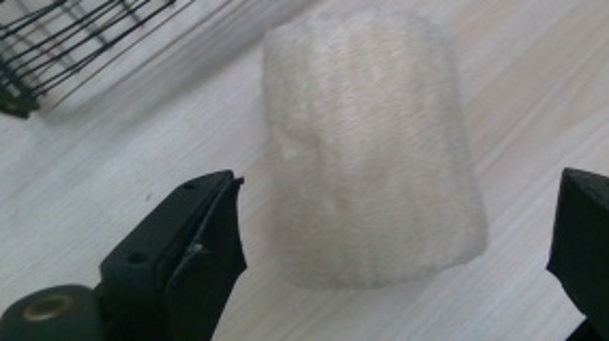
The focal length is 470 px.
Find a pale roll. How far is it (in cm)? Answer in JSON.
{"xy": [369, 146], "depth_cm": 12.4}
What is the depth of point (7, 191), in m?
0.16
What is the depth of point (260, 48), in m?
0.18
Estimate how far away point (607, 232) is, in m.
0.08
